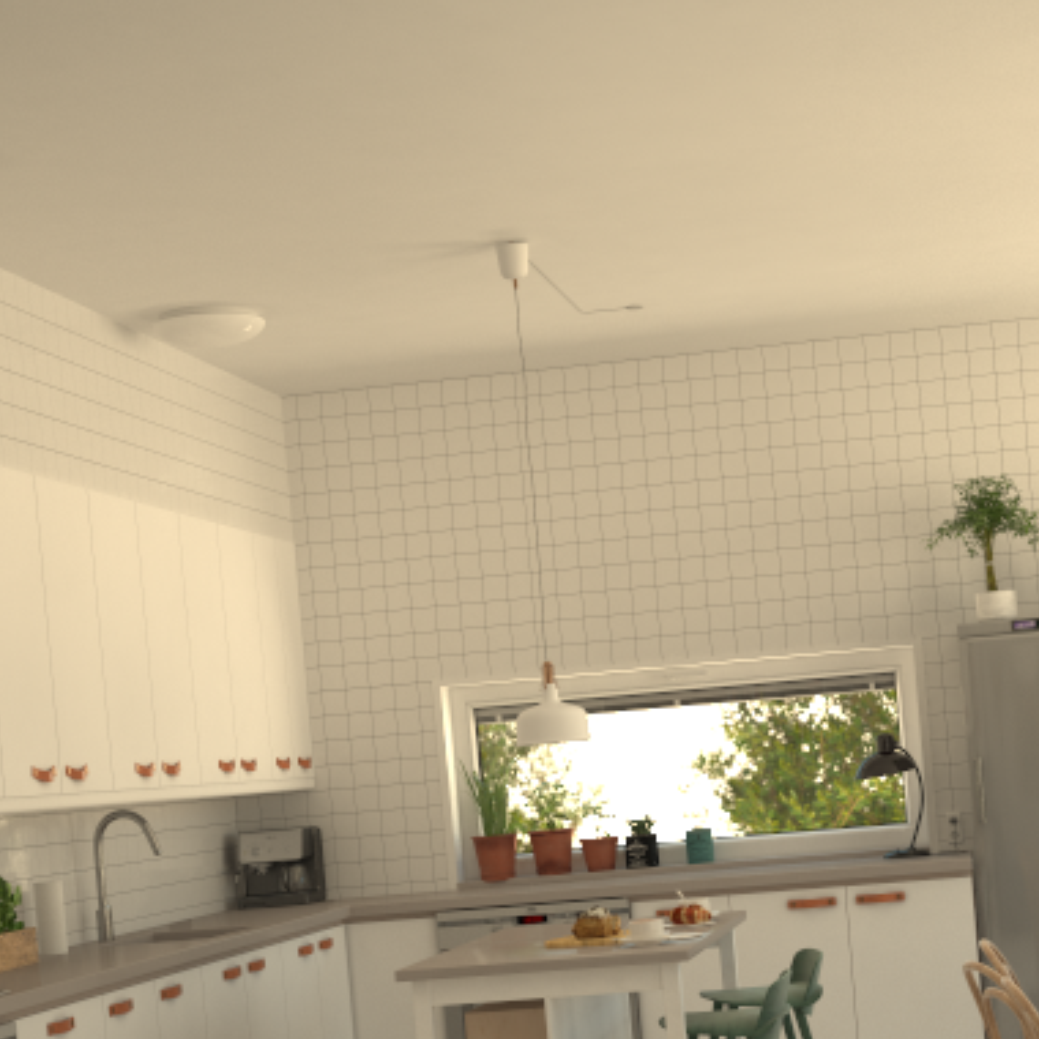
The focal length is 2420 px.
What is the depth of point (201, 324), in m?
7.669
